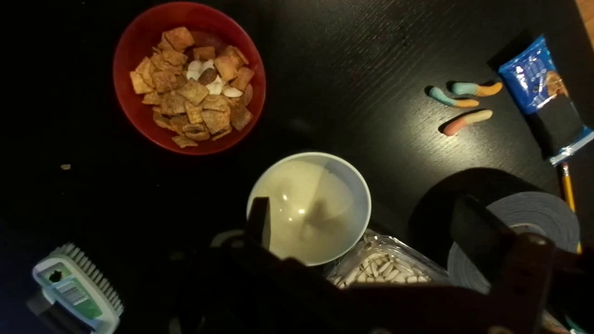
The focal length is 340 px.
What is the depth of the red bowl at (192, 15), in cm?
27.8
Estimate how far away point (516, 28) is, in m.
0.344
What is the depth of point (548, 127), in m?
0.371
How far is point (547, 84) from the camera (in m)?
0.354
